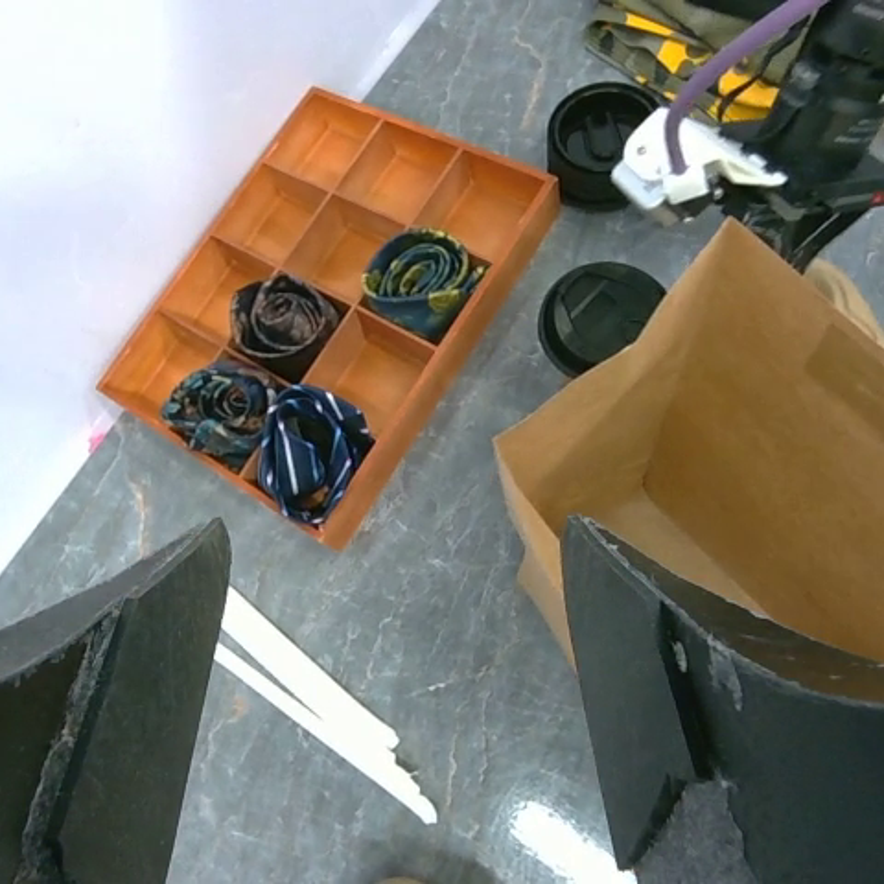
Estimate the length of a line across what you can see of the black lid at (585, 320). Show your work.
Actual size ≈ 8.2 cm
Edges: (549, 357), (637, 269)
Size in the image = √((637 − 549)² + (357 − 269)²) = 124 px
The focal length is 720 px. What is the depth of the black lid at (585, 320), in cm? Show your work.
Depth = focal length × actual size ÷ size in the image = 720 × 8.2 ÷ 124 = 47.6 cm
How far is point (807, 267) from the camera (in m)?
0.49
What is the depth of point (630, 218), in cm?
60.4
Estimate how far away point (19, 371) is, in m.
0.58
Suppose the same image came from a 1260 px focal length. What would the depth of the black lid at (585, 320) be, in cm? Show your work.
Depth = focal length × actual size ÷ size in the image = 1260 × 8.2 ÷ 124 = 83.3 cm
